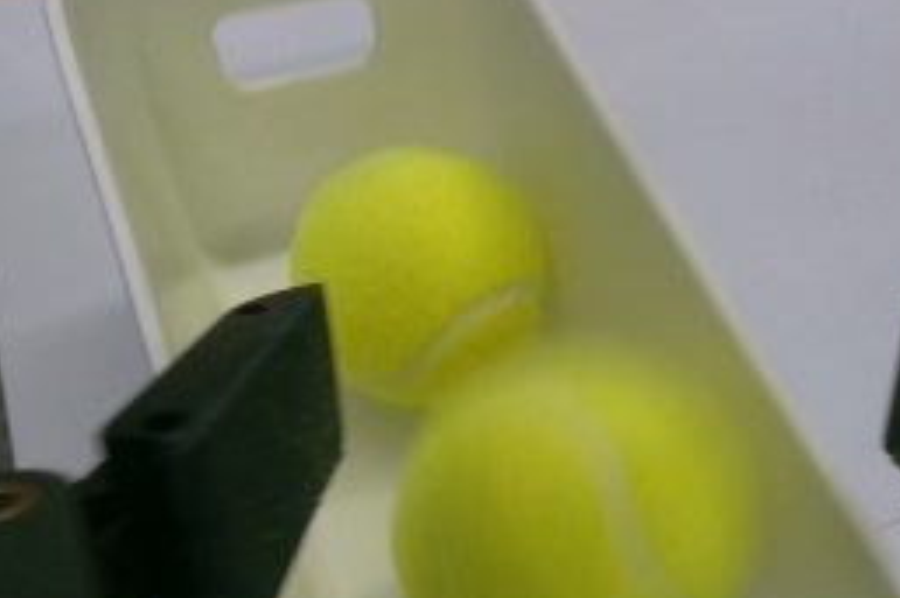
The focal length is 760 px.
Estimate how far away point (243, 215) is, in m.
0.227
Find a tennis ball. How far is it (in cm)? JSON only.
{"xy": [421, 250], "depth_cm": 17.2}
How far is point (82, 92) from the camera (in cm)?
14.2
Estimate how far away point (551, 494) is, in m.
0.131
